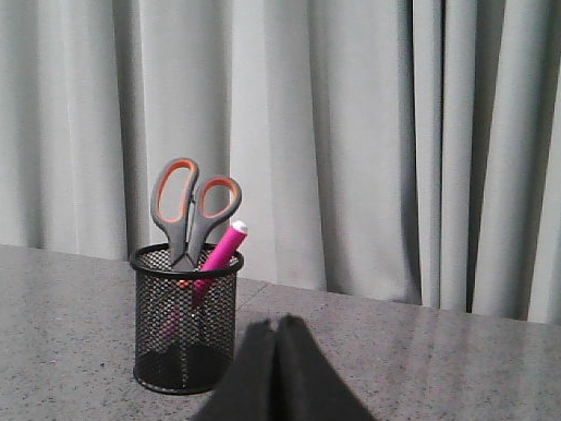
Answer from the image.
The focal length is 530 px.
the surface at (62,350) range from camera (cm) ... 46.5
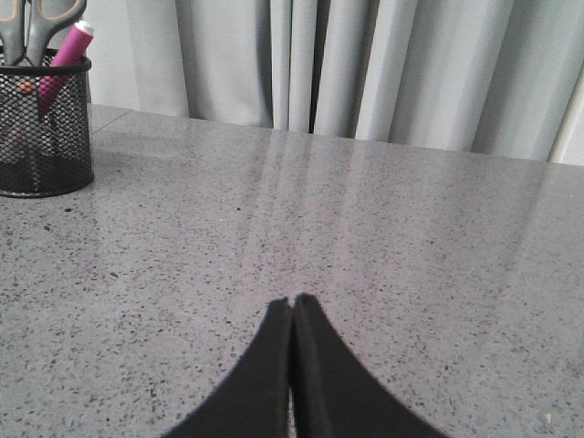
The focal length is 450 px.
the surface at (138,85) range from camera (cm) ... 58.4
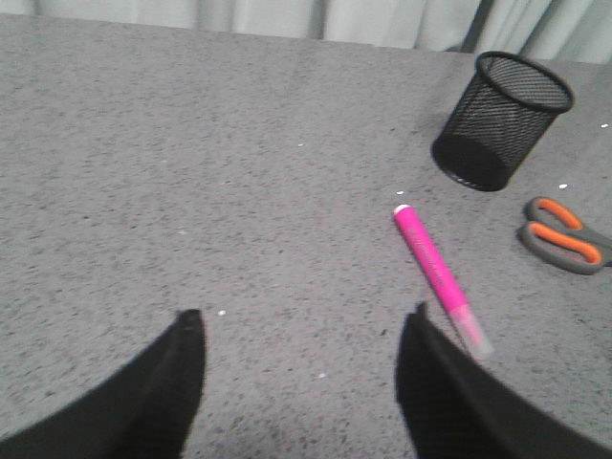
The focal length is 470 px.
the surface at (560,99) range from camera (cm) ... 40.7
